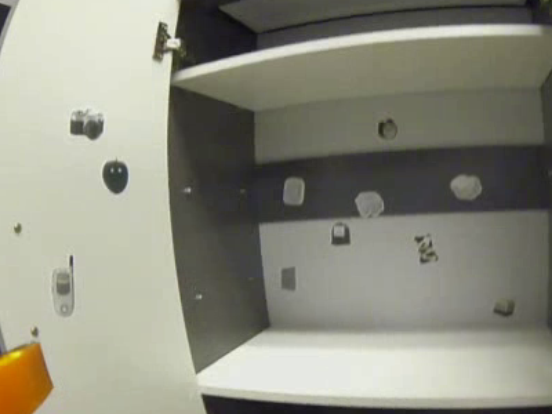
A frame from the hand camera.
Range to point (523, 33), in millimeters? ~381mm
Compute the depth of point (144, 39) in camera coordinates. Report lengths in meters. ~0.496m
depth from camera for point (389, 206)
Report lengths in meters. ~0.721m
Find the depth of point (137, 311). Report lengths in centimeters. ~47.1cm
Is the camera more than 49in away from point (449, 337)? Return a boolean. false
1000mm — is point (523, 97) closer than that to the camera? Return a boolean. true
